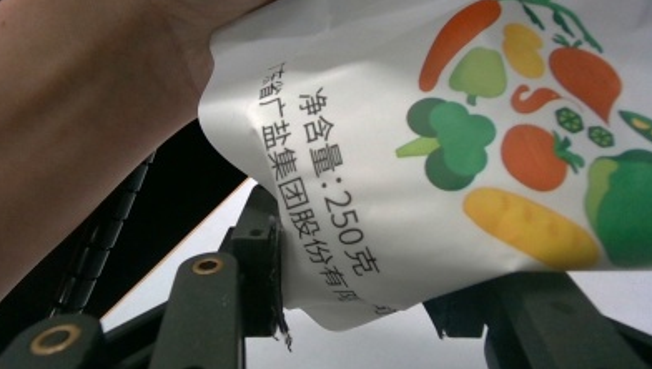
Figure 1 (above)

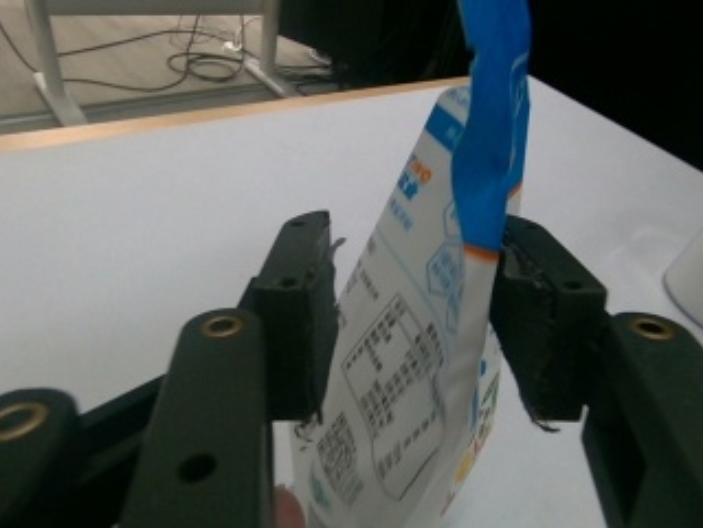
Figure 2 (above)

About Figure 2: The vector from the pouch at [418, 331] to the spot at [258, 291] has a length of 3.4 cm.
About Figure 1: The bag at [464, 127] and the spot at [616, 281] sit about 17.7 cm from each other.
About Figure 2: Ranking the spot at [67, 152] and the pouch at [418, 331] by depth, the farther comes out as the spot at [67, 152].
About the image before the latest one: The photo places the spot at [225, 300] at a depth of 6.1 cm.
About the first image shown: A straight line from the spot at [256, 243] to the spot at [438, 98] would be 4.7 cm long.
